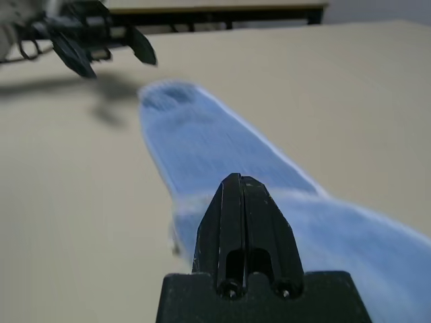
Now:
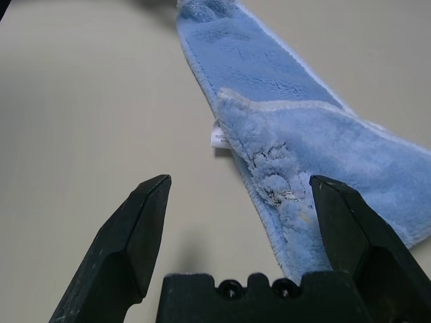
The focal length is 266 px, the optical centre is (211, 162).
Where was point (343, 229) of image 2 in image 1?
on the gripper
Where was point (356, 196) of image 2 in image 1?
on the gripper
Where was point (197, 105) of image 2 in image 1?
[161, 200]
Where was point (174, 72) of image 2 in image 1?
[137, 165]
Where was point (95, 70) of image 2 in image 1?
[53, 174]
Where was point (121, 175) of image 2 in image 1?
[75, 302]
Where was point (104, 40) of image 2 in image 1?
[65, 138]
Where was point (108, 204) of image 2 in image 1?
out of view
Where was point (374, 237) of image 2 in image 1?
on the gripper
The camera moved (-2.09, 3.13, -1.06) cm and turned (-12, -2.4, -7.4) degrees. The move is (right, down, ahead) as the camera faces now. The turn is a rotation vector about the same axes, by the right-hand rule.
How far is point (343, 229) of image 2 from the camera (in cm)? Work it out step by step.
In image 1: it moves with the camera, so can't triangulate
Estimated depth ≈ 9.0 cm
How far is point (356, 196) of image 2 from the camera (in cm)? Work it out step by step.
In image 1: it moves with the camera, so can't triangulate
Estimated depth ≈ 9.5 cm
